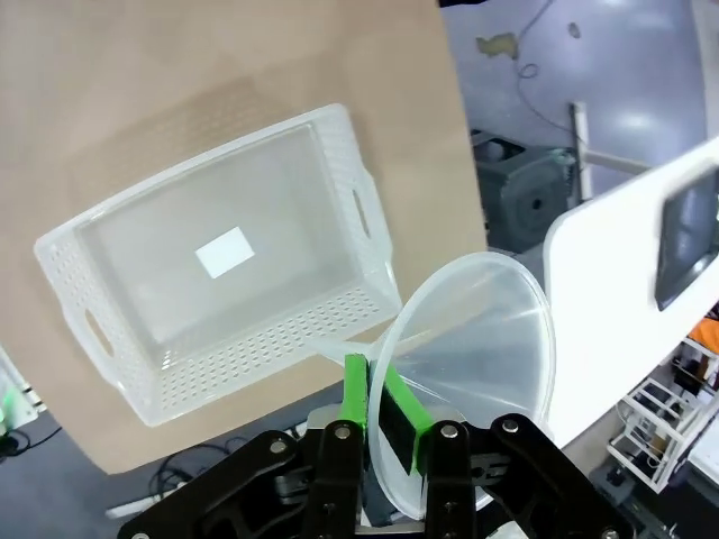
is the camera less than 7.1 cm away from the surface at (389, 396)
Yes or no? No.
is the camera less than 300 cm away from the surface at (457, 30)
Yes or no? Yes.
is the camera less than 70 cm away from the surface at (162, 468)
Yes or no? No.
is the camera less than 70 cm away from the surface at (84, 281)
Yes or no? Yes.
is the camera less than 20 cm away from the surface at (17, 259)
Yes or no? No.
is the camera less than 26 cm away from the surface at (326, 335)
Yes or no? No.
